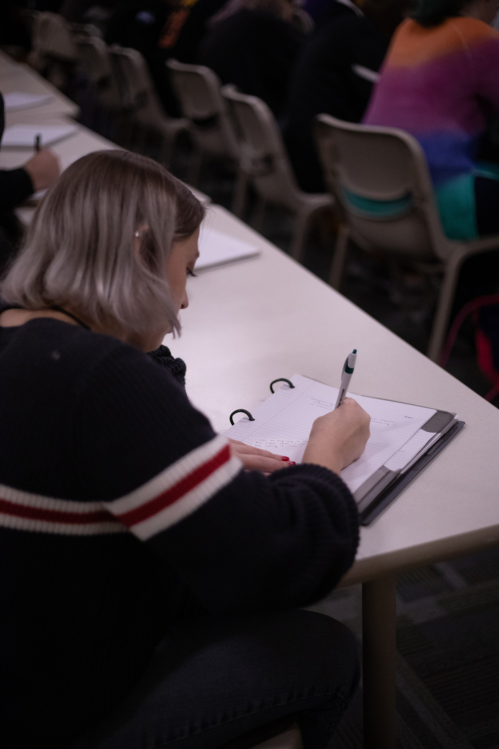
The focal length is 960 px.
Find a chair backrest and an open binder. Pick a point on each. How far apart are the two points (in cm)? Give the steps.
Chair backrest: at (381, 188), depth: about 228.1 cm
Open binder: at (382, 451), depth: about 117.7 cm
Gap in the image plane: about 56.0 cm
Depth gap = 228.1 - 117.7 = 110.4 cm
Straight-line distance = sqrt(gap in the image plane^2 + depth gap^2) = sqrt(56.0^2 + 110.4^2) = 123.8 cm
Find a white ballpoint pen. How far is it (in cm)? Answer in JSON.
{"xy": [346, 377], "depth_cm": 118.8}
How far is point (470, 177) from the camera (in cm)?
223.2
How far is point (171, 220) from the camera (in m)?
1.059
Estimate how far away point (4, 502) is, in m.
0.975
